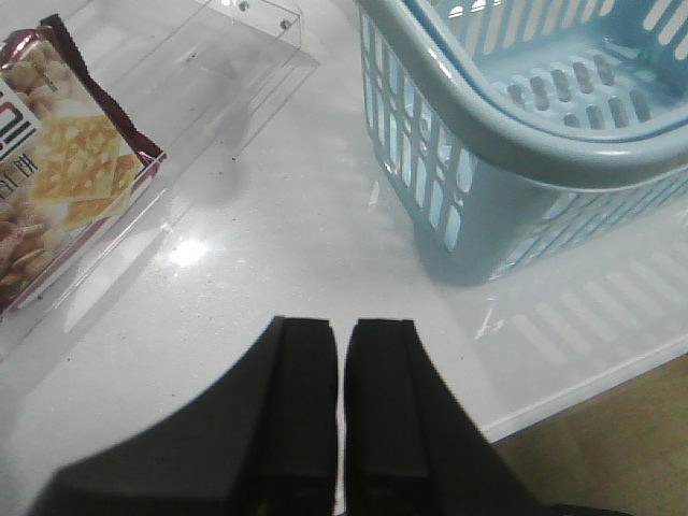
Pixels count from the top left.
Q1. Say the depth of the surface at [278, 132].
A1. 17 inches

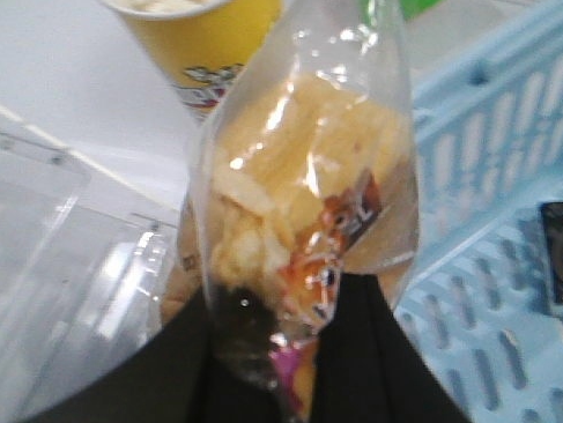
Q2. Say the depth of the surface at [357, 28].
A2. 5 inches

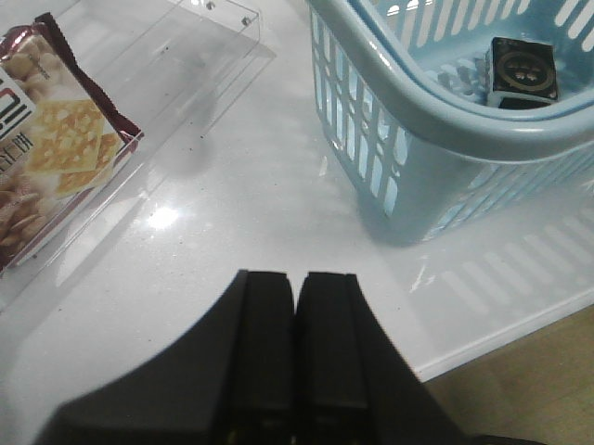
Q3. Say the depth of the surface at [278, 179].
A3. 15 inches

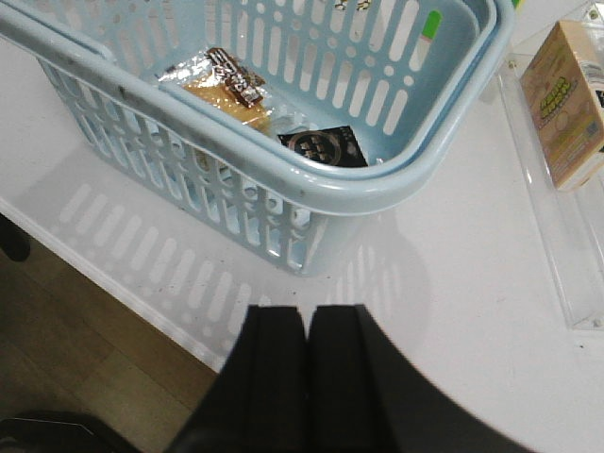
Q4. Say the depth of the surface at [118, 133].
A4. 14 inches

